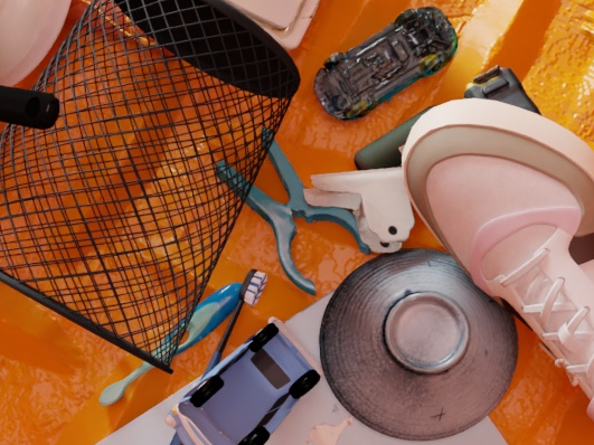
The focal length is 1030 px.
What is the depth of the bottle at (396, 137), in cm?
73.1
